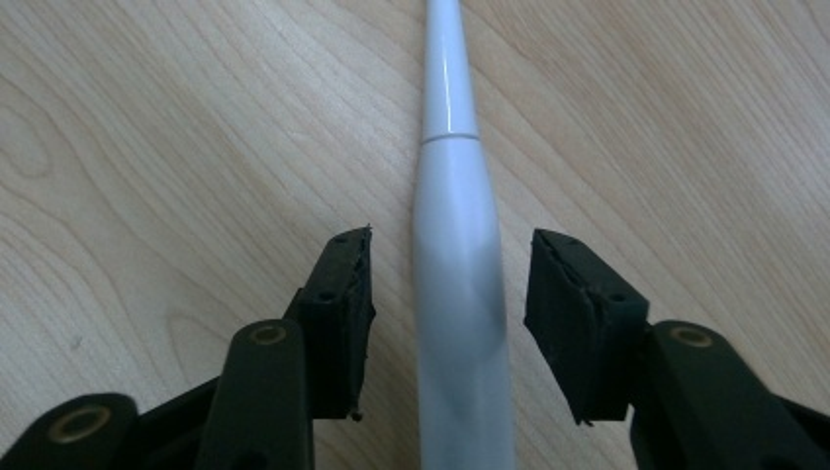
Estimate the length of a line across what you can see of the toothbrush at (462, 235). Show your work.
Physical size ≈ 1.9 cm
Edges: (414, 238), (498, 233)
Size in the image = √((498 − 414)² + (238 − 233)²) = 84 px
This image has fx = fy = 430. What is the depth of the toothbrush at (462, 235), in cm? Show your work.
Depth = focal length × physical size / size in the image = 430 × 1.9 / 84 = 9.7 cm
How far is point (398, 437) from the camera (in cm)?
12.5
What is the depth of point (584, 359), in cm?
7.3
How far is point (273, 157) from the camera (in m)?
0.125
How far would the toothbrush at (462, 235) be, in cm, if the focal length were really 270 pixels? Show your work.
Depth = focal length × physical size / size in the image = 270 × 1.9 / 84 = 6.1 cm
